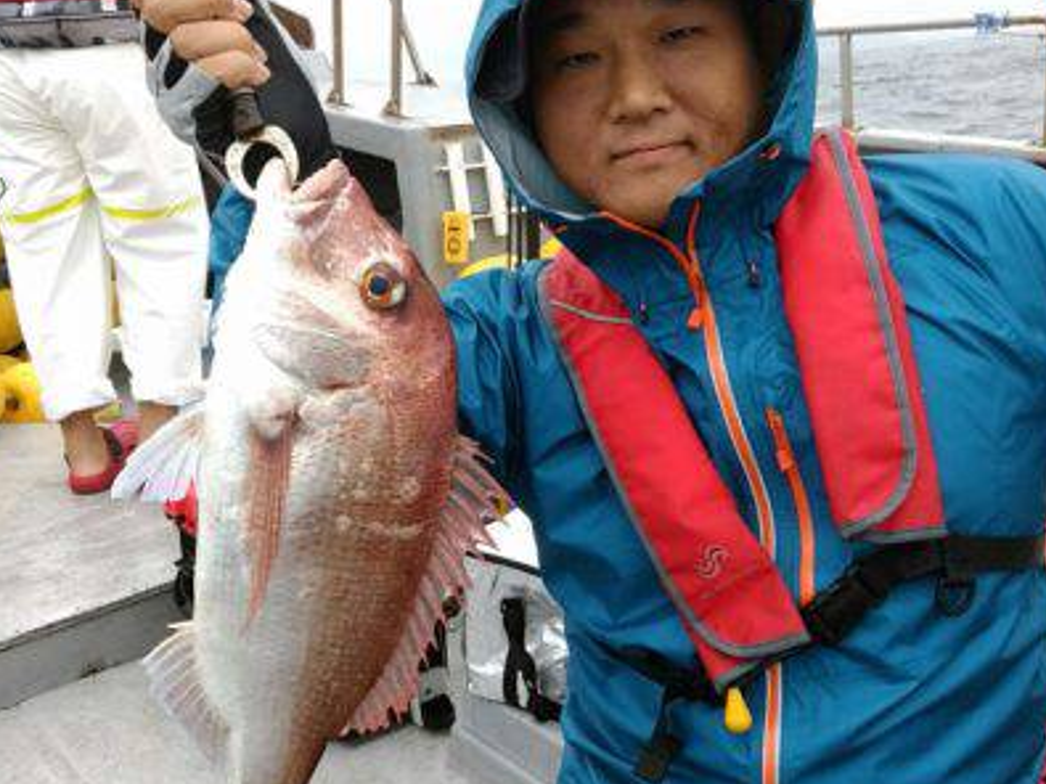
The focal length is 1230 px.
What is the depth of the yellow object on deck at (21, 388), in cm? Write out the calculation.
Opposite edges: (20, 360), (25, 423)
Physical span ≈ 25.7 cm
Span in pixels = √((25 - 20)² + (423 - 360)²) = 63 px
Depth = focal length · physical span / span in pixels = 1230 · 25.7 / 63 = 501.8 cm
